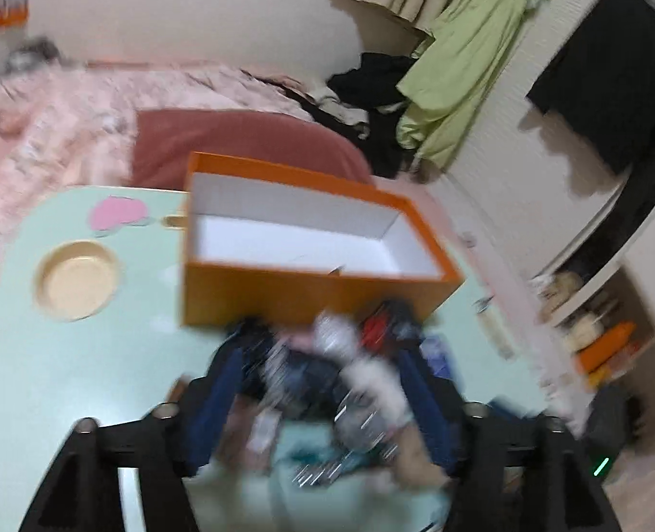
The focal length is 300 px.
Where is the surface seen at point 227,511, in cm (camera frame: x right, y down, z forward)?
(-5.6, 13.8, 11.7)

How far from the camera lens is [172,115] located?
357mm

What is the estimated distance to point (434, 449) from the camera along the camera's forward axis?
72 millimetres

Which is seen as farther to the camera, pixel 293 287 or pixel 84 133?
pixel 84 133

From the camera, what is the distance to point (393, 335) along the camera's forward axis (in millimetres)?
191

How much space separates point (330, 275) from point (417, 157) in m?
1.020

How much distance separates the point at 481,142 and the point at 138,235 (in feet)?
3.700

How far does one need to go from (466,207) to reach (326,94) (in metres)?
0.760

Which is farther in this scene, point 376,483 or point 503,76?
point 503,76

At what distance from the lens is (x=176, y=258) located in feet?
0.743

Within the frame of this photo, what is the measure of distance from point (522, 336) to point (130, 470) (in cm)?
100.5

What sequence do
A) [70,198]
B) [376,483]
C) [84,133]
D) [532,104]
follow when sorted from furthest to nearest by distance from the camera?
[532,104] > [84,133] > [70,198] > [376,483]

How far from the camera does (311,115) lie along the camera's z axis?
1049 mm

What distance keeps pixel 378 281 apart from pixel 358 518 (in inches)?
6.55

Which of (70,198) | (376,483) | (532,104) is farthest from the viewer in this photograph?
(532,104)

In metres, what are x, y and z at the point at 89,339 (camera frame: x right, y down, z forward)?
(-0.159, 0.048, 0.147)

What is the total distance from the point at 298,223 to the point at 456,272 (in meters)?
0.171

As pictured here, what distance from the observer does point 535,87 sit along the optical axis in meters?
0.638

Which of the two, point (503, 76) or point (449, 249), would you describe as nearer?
point (449, 249)

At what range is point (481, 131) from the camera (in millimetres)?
934

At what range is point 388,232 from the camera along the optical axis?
35.9 centimetres

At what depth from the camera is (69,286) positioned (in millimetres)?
169

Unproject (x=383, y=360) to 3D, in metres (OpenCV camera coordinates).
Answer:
(0.041, 0.068, 0.206)
